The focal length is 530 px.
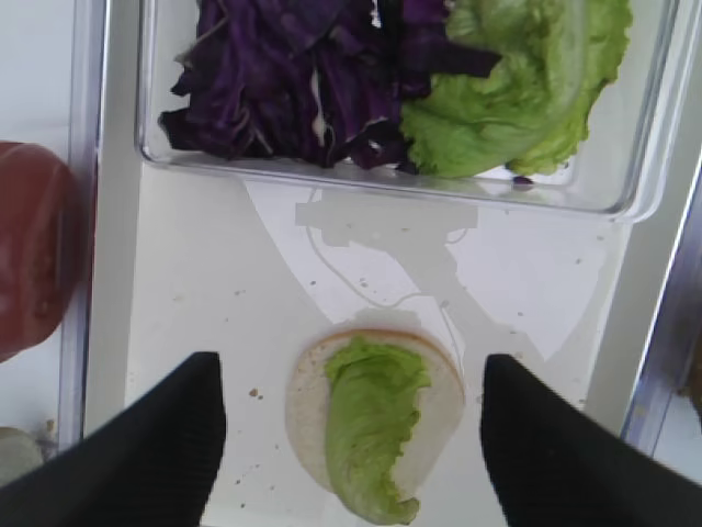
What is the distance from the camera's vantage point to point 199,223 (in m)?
0.263

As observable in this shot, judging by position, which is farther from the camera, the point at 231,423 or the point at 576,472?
the point at 231,423

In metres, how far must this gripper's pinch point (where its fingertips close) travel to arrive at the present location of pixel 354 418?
0.135

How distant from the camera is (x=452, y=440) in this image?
0.276 meters

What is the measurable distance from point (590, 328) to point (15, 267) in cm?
25.0

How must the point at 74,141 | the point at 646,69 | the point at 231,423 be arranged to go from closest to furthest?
the point at 646,69 < the point at 74,141 < the point at 231,423

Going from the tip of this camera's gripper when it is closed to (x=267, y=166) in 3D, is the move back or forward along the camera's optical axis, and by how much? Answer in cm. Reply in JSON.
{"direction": "forward", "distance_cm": 10.3}

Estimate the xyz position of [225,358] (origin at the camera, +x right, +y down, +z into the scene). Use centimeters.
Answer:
(-6.6, 5.7, 27.6)

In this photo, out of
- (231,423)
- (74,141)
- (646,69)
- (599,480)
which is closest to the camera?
(599,480)

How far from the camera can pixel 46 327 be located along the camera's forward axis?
23.4cm

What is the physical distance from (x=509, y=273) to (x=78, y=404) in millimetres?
227

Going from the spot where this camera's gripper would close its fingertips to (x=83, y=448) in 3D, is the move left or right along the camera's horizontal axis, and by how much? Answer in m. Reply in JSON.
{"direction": "left", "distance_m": 0.040}

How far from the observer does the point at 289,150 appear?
0.232 meters

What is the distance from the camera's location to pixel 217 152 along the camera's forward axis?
21.7 centimetres

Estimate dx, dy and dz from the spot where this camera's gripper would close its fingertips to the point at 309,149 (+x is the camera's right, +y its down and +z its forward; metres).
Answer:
(-0.019, -0.075, 0.110)

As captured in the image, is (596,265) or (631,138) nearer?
(631,138)

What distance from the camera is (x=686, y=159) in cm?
23.3

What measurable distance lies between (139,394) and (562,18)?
265mm

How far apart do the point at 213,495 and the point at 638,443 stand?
224mm

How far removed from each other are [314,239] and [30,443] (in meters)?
0.177

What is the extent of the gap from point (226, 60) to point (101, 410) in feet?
0.601

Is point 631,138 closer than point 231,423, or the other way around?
point 631,138

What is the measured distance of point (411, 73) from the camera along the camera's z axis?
0.218m

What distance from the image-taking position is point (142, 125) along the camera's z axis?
0.214 metres

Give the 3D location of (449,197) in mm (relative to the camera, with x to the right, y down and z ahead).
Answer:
(38, -20, 211)

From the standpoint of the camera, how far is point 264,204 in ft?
0.849

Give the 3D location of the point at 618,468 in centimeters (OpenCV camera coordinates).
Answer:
(3.6, 3.1, 7.5)
